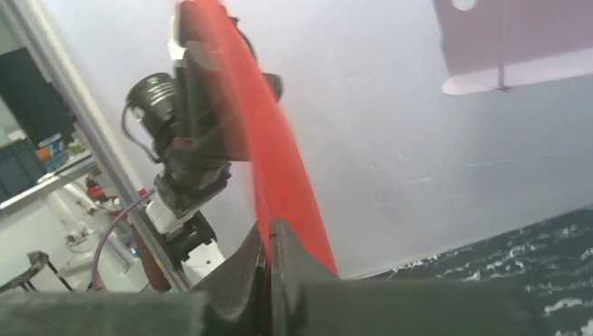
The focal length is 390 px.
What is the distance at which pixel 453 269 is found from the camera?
0.76 meters

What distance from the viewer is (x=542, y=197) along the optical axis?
0.82m

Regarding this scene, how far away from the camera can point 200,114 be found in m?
0.31

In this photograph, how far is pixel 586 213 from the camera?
2.495 ft

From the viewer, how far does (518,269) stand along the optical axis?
2.291 feet

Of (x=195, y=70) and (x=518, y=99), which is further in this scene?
(x=518, y=99)

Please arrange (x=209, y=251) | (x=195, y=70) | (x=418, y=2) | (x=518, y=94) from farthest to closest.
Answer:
1. (x=518, y=94)
2. (x=418, y=2)
3. (x=209, y=251)
4. (x=195, y=70)

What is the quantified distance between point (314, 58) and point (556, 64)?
1.658 feet

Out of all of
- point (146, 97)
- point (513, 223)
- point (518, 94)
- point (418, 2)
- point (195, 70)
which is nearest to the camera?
point (195, 70)

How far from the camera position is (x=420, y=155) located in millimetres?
797

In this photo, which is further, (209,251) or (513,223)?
(513,223)

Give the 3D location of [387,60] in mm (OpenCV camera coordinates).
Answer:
(167, -198, 733)

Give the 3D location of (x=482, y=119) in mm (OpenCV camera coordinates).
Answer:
(359, -92, 771)

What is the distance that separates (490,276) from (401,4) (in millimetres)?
506

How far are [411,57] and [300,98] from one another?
21.7 cm

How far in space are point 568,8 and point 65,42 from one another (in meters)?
0.79

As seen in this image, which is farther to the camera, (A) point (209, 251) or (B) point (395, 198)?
(B) point (395, 198)

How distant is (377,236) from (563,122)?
0.42 metres

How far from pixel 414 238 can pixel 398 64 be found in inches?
14.69

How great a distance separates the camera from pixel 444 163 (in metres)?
0.80

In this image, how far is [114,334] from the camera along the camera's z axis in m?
0.03

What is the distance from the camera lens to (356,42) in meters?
0.72

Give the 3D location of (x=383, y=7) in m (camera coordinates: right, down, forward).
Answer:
(0.152, -0.283, 0.702)
